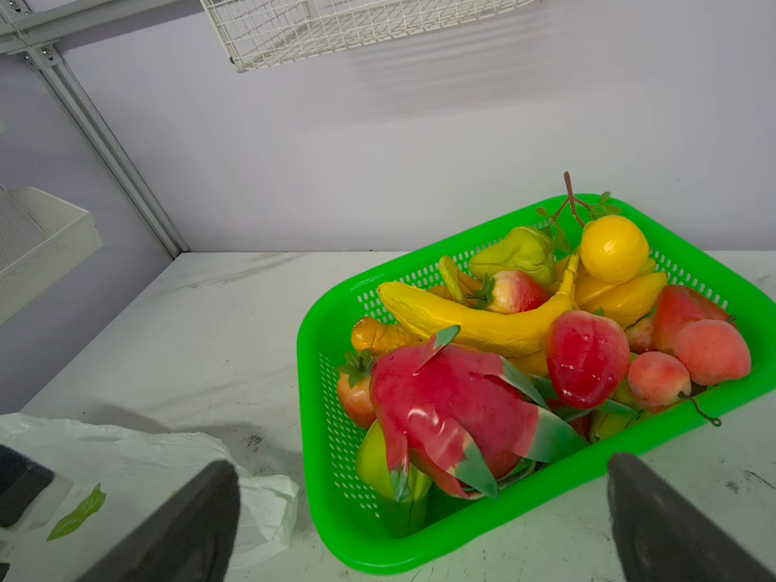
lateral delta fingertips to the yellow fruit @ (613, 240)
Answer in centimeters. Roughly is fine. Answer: Around 18 cm to the right.
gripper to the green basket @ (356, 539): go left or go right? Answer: Left, as far as I can tell.
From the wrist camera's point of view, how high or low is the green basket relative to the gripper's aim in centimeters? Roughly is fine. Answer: 17 cm down in the wrist view.
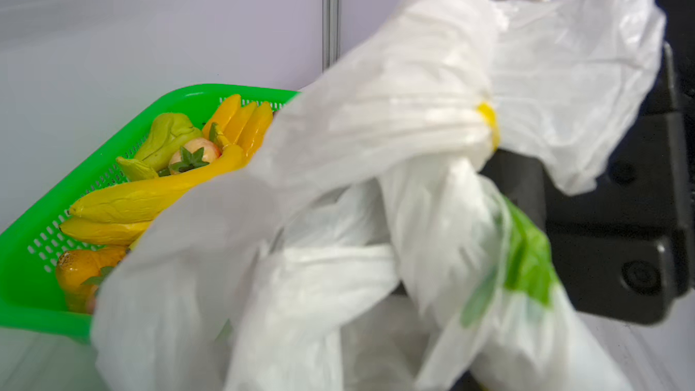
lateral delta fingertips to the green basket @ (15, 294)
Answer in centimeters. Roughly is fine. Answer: Around 26 cm to the left.
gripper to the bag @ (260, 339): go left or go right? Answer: Left, as far as I can tell.
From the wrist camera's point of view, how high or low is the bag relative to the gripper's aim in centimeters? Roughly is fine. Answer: 4 cm up in the wrist view.
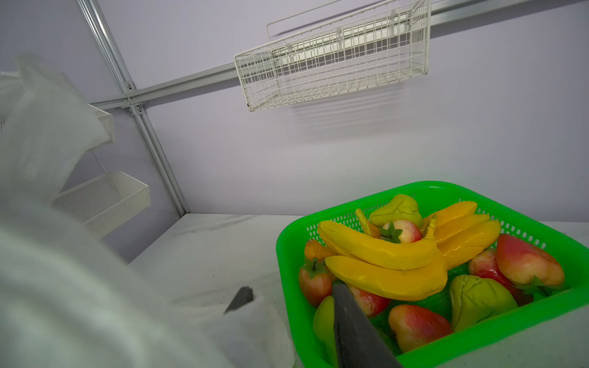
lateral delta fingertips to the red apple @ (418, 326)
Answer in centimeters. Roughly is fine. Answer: Around 16 cm to the right.
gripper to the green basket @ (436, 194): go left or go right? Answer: Right, as far as I can tell.
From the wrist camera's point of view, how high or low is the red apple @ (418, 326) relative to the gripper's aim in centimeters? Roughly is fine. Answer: 18 cm down in the wrist view.
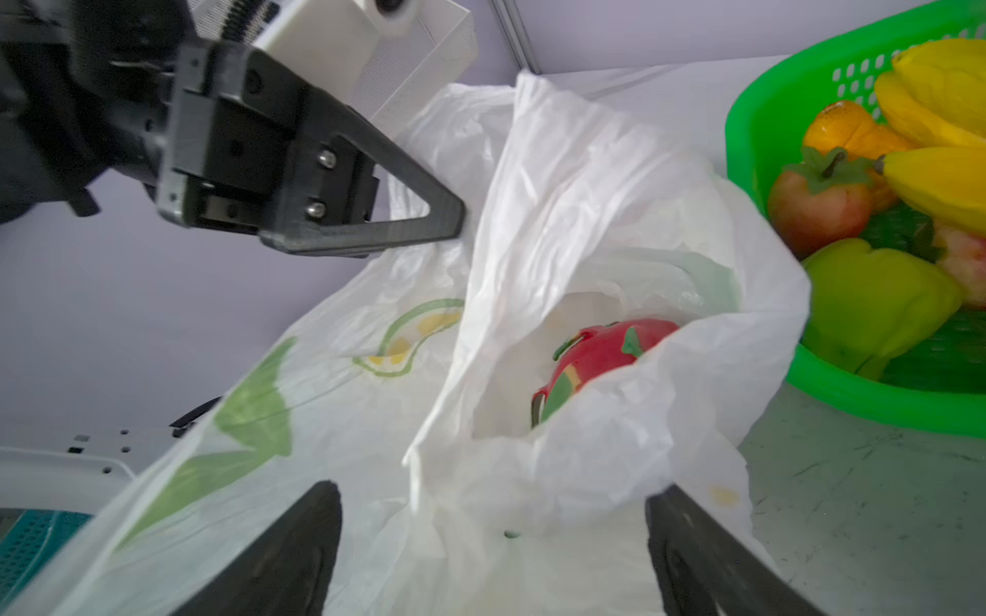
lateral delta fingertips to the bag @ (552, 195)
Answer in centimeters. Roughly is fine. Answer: Around 2 cm to the right.
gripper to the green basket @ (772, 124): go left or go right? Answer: Right, as far as I can tell.
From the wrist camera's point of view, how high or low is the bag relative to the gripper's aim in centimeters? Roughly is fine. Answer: 7 cm up in the wrist view.
